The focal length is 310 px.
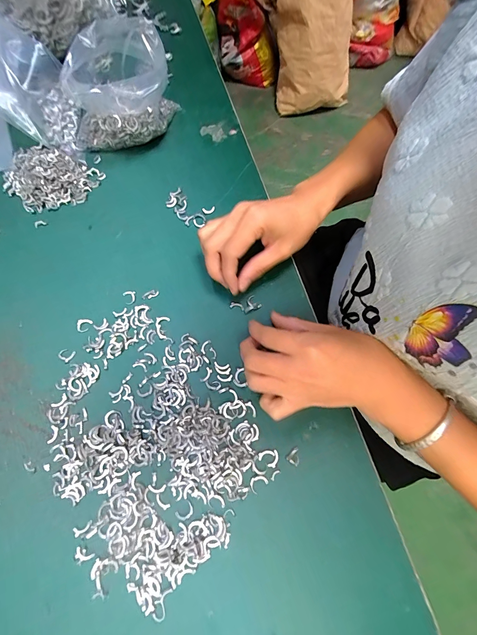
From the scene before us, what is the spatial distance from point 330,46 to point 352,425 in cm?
159.0

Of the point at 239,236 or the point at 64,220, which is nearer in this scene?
the point at 239,236

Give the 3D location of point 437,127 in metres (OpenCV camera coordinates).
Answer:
(0.128, -0.123, 0.198)

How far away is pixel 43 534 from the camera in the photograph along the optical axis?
0.782 feet

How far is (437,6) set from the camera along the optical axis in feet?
4.936

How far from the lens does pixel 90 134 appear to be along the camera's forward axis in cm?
36.2

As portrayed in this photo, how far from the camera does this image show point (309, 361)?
0.739ft

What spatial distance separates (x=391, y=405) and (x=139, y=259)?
0.274m

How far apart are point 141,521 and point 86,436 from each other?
0.270 ft

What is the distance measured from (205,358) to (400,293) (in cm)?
17.1

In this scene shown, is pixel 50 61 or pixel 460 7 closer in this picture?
pixel 460 7

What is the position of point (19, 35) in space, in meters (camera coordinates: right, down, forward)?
(-0.266, -0.343, 0.364)

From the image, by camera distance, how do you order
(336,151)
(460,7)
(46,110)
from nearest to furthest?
(460,7) < (46,110) < (336,151)

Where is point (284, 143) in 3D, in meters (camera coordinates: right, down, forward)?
(0.211, -0.803, 1.407)

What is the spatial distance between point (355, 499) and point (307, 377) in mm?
114

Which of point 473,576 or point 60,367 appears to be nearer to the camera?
point 60,367

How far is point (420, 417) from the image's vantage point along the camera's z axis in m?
0.238

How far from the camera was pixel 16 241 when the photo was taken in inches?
13.07

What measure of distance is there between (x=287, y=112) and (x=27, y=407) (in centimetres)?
161.4

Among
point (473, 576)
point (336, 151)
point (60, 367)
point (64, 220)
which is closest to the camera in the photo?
point (60, 367)

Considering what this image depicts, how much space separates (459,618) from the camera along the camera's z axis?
0.828m

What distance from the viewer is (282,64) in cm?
134.2

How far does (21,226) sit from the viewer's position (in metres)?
0.340
